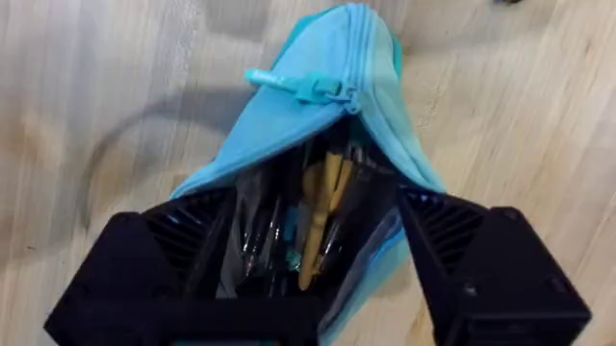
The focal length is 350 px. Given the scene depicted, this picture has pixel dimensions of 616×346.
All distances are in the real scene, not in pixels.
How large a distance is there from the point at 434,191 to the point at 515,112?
0.484 ft

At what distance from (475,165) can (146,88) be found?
254mm

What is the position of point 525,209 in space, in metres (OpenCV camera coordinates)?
(0.181, 0.035, 0.299)

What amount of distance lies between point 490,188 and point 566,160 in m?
0.069

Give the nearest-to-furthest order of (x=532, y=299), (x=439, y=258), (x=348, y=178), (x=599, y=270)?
1. (x=532, y=299)
2. (x=439, y=258)
3. (x=348, y=178)
4. (x=599, y=270)

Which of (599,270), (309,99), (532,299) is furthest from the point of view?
(599,270)

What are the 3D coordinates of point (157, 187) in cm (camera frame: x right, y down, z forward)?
(-11.3, 1.4, 25.8)

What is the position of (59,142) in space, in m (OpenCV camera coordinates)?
(-0.175, -0.018, 0.242)

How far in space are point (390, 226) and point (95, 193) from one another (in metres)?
0.208

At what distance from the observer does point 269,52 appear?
0.245 metres

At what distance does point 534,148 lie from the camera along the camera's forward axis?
28.7 centimetres

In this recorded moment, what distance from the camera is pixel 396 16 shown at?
0.817 feet

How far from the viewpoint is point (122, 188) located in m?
0.255

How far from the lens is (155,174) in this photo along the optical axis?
0.838 ft

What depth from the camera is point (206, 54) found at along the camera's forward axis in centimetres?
24.0

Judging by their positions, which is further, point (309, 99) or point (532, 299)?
point (309, 99)

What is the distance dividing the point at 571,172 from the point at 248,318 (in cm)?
30.9

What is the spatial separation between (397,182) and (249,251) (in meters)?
0.099

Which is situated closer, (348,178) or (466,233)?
(466,233)

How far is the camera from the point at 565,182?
0.977 feet

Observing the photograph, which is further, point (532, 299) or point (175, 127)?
point (175, 127)

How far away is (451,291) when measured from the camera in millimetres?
131

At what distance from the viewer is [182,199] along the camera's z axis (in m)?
0.177
